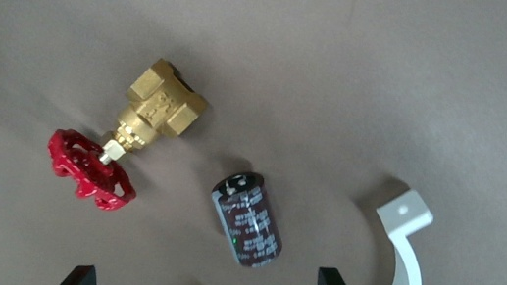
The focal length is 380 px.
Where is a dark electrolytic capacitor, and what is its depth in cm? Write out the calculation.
Location: (246, 219)
Edges: (233, 174), (259, 266)
Span in pixels = sqrt((259 - 233)**2 + (266 - 174)**2) = 96 px
Real span ~ 5.3 cm
Depth = focal length * real span / span in pixels = 380 * 5.3 / 96 = 21.0 cm
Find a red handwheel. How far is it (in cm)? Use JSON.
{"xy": [88, 166], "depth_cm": 18.6}
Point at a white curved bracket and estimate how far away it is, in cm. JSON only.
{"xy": [400, 283], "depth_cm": 23.3}
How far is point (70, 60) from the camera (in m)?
0.202
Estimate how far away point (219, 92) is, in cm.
20.6
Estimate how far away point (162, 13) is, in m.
0.192
